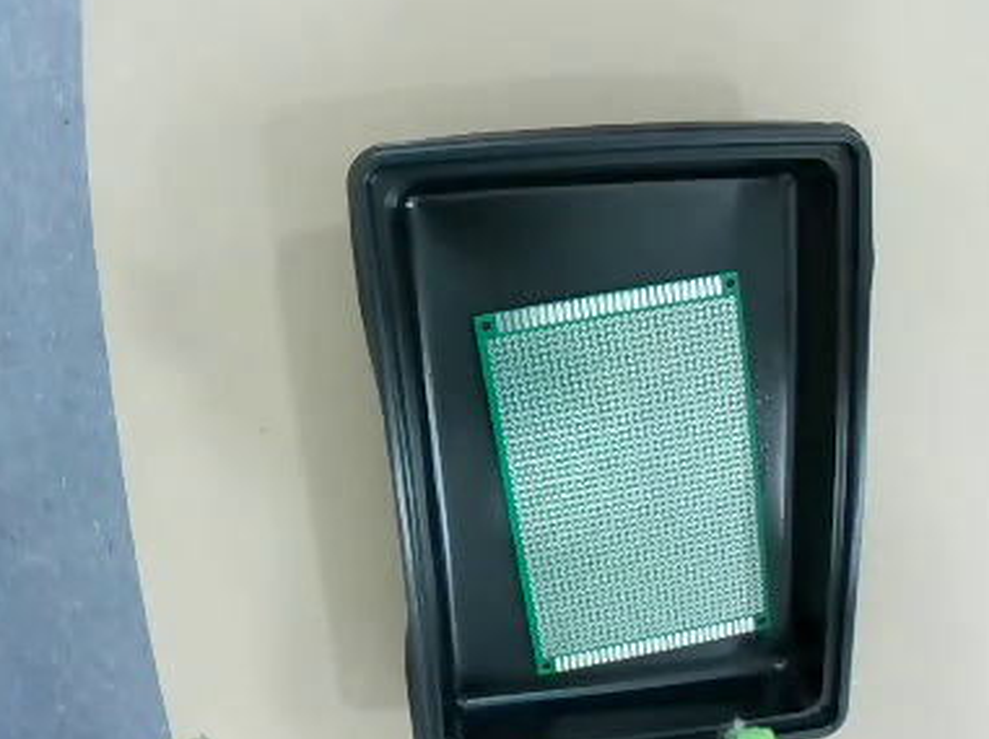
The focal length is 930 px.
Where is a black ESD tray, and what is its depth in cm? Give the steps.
Pixel: (471, 224)
Edges: (392, 466), (862, 423)
Span in the image = sqrt((862 - 392)^2 + (466 - 423)^2) = 472 px
Real span: about 13.2 cm
Distance from the camera = focal length * real span / span in the image = 930 * 13.2 / 472 = 26.0 cm
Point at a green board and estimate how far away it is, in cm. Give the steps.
Pixel: (619, 390)
Edges: (508, 495), (756, 451)
Span in the image = sqrt((756 - 508)^2 + (495 - 451)^2) = 252 px
Real span: about 7.9 cm
Distance from the camera = focal length * real span / span in the image = 930 * 7.9 / 252 = 29.2 cm
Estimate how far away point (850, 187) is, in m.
0.230
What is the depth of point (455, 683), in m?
0.295
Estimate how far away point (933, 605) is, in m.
0.307
